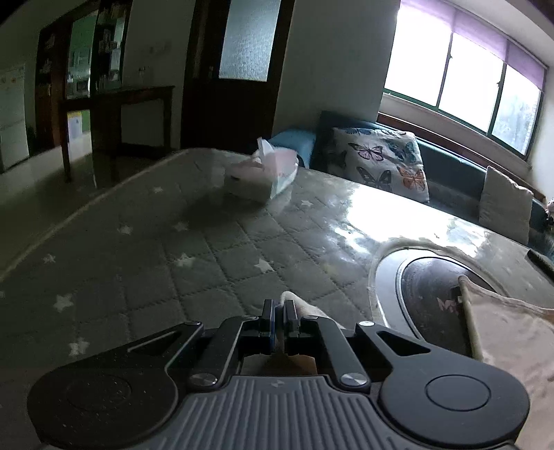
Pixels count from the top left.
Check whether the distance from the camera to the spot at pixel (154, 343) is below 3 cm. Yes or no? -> no
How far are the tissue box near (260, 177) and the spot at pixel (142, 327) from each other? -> 28.0 cm
